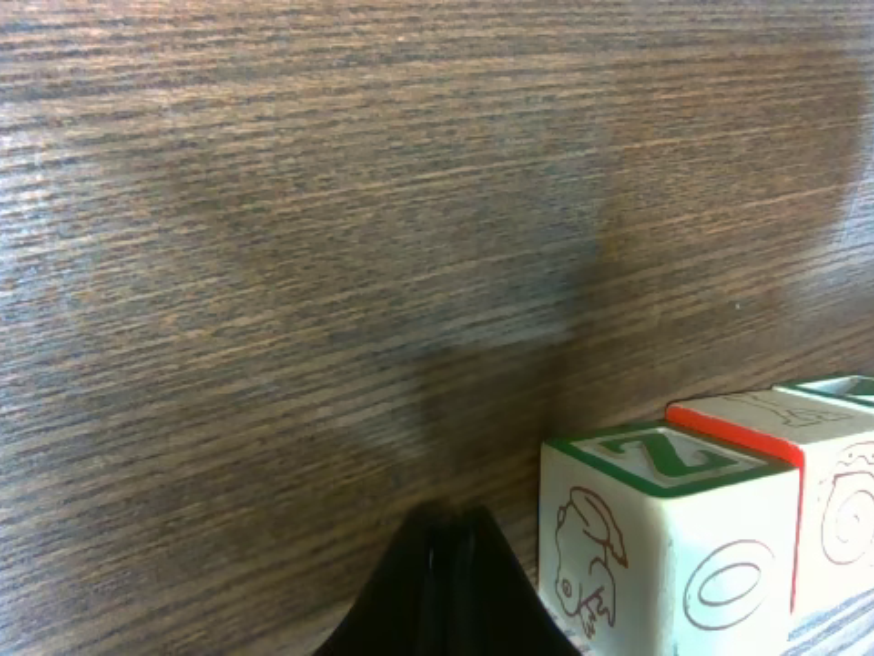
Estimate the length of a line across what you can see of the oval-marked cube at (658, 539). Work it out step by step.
Actual span ≈ 4.0 cm
Endpoints: (539, 539), (792, 539)
Apparent span = 792 − 539 = 253 px
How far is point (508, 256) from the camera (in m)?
0.100
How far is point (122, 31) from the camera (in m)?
0.074
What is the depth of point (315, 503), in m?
0.091
